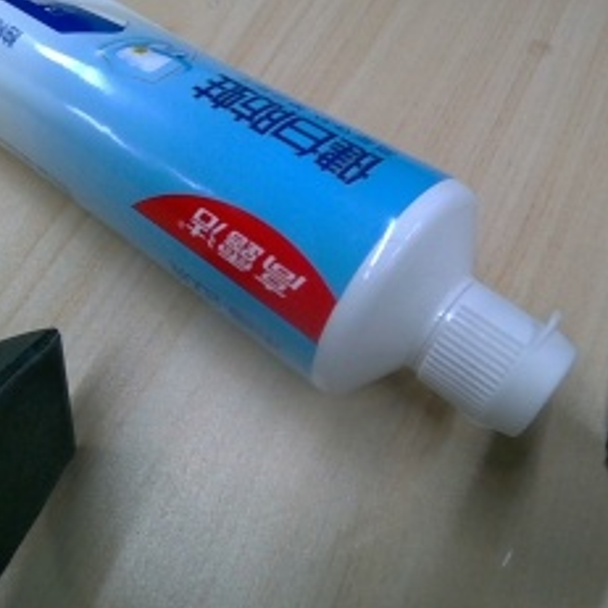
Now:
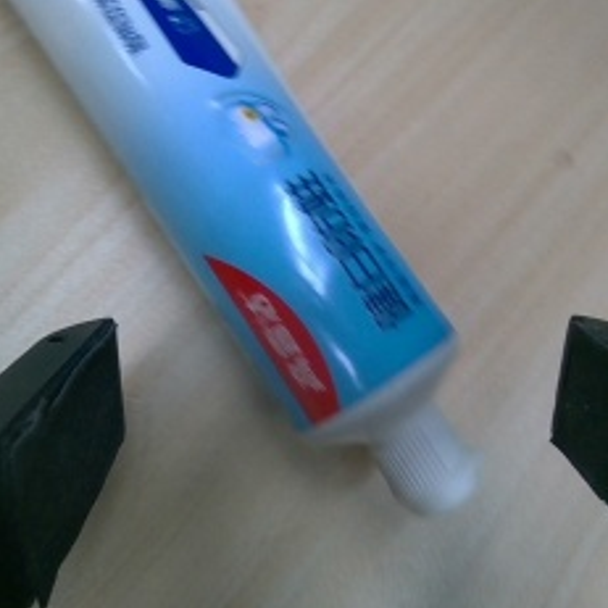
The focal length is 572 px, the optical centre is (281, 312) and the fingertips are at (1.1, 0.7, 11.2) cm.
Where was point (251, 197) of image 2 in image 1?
[157, 116]
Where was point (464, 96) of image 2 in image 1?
[403, 32]
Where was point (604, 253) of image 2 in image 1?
out of view
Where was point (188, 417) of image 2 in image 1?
[184, 428]
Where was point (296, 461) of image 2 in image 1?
[345, 439]
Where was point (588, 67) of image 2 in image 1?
out of view
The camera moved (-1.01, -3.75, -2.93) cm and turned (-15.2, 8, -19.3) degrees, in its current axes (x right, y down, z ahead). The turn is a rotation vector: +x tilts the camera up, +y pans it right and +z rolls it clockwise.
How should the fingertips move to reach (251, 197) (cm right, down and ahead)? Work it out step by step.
Same point in image 1: (157, 116)
Lens distortion: small
With the camera's turn undone = (157, 116) rotated by (15.2, -8, 19.3) degrees = (161, -137)
Shift in y = -137 - 197 = -334 px
Pixels from centre = -137 - 312 = -449 px
Depth = (focal length × move down - pixels from centre × move ahead) / shift = (572 × (-3.75) - (-449) × (-2.93)) / (-334) = (-2145 - 1315.57) / (-334) = -3460.57 / (-334) = 10.4 cm
Right of the camera = (x - centre x) × depth / focal length = (251 - 281) × 10.4 / 572 = -0.5 cm
Down from the camera = (y - centre y) × depth / focal length = (197 - 312) × 10.4 / 572 = -2.1 cm
From the fingertips = (right, down, depth) - fingertips = (-0.5, -2.1, 10.4) - (1.1, 0.7, 11.2) = (-1.6, -2.8, -0.8) cm
Between the fingers? no
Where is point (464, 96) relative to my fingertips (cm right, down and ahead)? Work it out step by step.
Same point in image 1: (403, 32)
Lens distortion: small
With the camera's turn undone = (403, 32) rotated by (15.2, -8, 19.3) degrees = (461, -117)
Shift in y = -117 - 96 = -213 px
Pixels from centre = -117 - 312 = -429 px
Depth = (focal length × move down - pixels from centre × move ahead) / shift = (572 × (-3.75) - (-429) × (-2.93)) / (-213) = (-2145 - 1256.97) / (-213) = -3401.97 / (-213) = 16.0 cm
Right of the camera = (x - centre x) × depth / focal length = (464 - 281) × 16.0 / 572 = 5.1 cm
Down from the camera = (y - centre y) × depth / focal length = (96 - 312) × 16.0 / 572 = -6.0 cm
From the fingertips = (right, down, depth) - fingertips = (5.1, -6.0, 16.0) - (1.1, 0.7, 11.2) = (4.0, -6.7, 4.8) cm
Between the fingers? no
